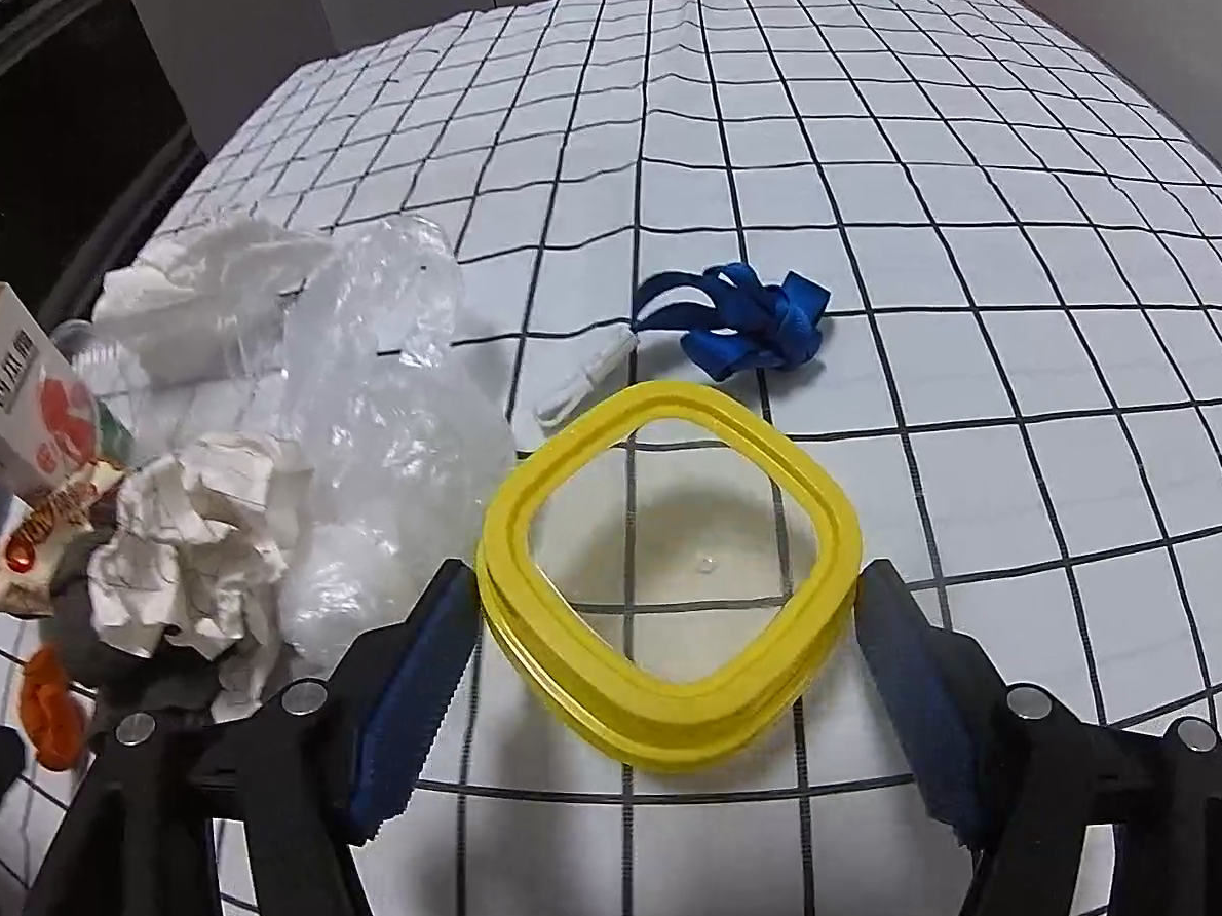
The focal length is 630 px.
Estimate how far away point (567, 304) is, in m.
0.21
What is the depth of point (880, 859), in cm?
10.9
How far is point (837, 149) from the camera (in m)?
0.26
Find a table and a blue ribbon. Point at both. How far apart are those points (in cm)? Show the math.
Table: pixel (1074, 238), depth ≈ 21.6 cm
Blue ribbon: pixel (745, 329), depth ≈ 17.2 cm
Difference in the image plane ≈ 15.8 cm
Depth difference = 21.6 − 17.2 = 4.4 cm
Total distance = √(difference in the image plane² + depth difference²) = √(15.8² + 4.4²) = 16.4 cm
